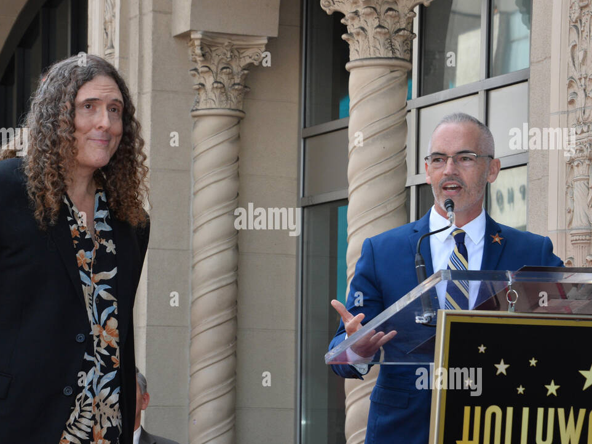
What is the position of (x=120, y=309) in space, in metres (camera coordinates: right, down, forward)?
(-0.47, 0.23, 2.97)

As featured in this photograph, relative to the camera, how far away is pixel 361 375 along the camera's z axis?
11.2 feet

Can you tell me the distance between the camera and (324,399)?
10855mm

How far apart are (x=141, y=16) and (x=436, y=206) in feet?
23.5

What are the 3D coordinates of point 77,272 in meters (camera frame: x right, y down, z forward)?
(-0.56, 0.13, 2.85)

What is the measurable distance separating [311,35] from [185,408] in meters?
3.87

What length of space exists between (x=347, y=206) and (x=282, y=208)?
675 mm

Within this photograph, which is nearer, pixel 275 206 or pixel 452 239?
pixel 452 239

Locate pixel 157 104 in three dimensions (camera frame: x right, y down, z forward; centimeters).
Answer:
(-129, -109, 1028)

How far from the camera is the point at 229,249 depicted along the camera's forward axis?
10.4 m

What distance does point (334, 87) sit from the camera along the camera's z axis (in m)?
11.1

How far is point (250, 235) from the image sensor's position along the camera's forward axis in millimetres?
10883

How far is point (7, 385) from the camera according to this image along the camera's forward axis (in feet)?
8.87

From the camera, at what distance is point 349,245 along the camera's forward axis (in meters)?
8.28

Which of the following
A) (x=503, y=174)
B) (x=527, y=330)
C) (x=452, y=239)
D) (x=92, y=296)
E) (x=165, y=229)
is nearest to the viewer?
(x=527, y=330)

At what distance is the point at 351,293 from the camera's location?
3769 mm

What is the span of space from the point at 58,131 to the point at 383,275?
1239mm

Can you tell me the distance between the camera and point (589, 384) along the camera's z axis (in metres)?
2.47

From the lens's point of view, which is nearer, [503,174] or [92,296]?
[92,296]

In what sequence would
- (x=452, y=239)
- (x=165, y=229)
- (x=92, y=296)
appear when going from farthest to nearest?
(x=165, y=229) → (x=452, y=239) → (x=92, y=296)

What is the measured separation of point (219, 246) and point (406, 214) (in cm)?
179

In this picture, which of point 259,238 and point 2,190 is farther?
point 259,238

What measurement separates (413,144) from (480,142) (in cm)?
614
